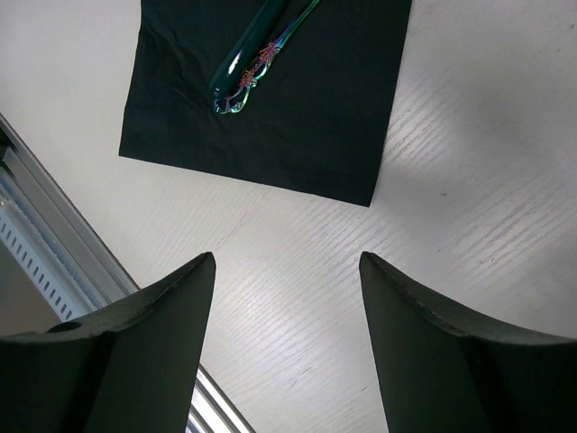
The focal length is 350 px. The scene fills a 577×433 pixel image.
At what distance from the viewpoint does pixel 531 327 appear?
8.21 inches

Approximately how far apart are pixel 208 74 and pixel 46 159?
8.67 inches

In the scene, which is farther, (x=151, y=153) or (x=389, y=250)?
(x=151, y=153)

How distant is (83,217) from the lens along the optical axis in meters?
0.354

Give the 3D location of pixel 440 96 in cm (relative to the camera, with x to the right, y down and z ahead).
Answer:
(8.8, -7.2, 20.3)

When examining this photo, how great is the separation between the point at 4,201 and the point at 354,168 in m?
0.402

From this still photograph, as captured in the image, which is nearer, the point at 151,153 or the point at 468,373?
the point at 468,373

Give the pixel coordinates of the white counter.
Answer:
[469,180]

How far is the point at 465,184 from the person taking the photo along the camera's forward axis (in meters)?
0.207

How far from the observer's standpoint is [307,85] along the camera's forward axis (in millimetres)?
231

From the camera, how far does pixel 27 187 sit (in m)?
0.379

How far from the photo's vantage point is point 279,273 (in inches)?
10.73

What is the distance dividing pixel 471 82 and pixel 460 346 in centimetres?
18.0

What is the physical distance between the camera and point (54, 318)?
405mm

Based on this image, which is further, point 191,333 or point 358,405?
point 358,405

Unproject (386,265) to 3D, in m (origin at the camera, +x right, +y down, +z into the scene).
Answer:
(0.035, 0.016, 0.127)

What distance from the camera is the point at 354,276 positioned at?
248 millimetres

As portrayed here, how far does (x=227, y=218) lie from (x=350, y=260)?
0.102 meters
